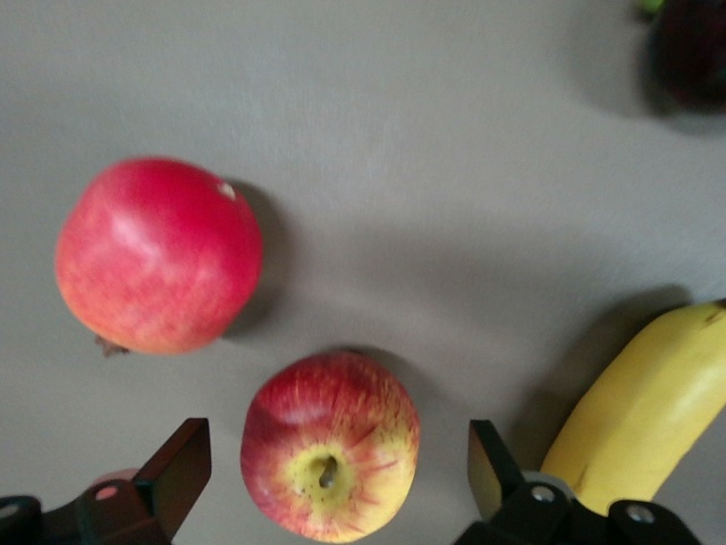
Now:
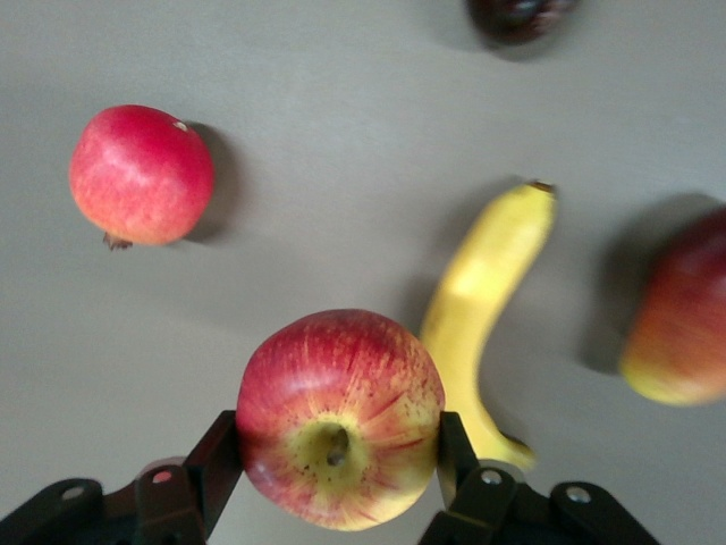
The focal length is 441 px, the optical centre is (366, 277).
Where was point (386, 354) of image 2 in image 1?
moved
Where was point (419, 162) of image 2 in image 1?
[543, 256]
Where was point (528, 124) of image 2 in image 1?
[700, 216]
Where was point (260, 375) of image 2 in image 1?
moved
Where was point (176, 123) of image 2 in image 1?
[221, 186]
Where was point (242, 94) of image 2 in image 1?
[307, 148]
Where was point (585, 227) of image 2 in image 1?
out of view
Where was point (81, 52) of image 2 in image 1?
[91, 78]
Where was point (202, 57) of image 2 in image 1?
[257, 95]
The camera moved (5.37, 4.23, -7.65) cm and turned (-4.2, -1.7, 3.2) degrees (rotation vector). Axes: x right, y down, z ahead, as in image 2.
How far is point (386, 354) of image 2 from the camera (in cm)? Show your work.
Same point in image 1: it moved, so can't triangulate
Estimated depth: about 13.6 cm
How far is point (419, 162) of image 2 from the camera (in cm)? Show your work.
Same point in image 1: (543, 256)
Lens distortion: small
With the camera's turn undone = (543, 256) rotated by (4.2, 1.7, -3.2) degrees = (557, 213)
Disparity in x = 557 - 419 = 138 px
Pixels from centre = 557 - 366 = 191 px
Depth = (focal length * move right - pixels from centre * move ahead) / disparity = (441 * 5.37 - 191 * (-7.65)) / 138 = (2368.17 - (-1461.15)) / 138 = 3829.32 / 138 = 27.7 cm
